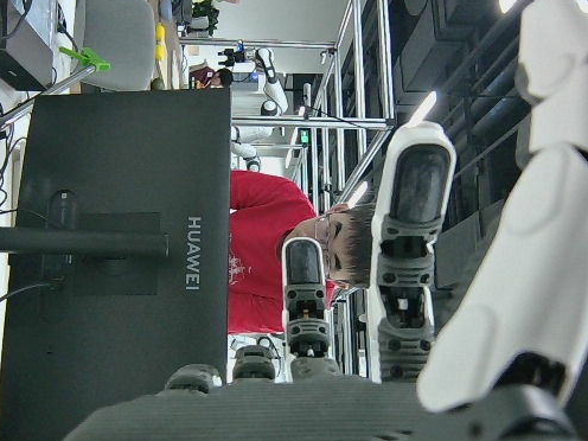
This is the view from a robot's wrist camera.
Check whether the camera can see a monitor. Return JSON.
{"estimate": true}
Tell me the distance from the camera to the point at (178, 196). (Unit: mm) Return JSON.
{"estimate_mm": 810}
